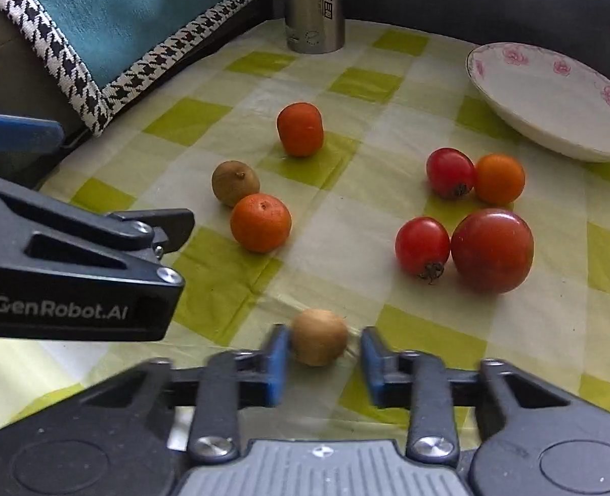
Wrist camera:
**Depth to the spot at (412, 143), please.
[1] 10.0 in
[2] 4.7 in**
1

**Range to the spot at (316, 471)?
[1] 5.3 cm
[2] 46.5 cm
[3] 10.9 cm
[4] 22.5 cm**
1

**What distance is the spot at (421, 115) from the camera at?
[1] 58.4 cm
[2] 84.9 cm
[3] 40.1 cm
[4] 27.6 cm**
4

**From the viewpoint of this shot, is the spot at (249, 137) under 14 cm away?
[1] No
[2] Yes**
1

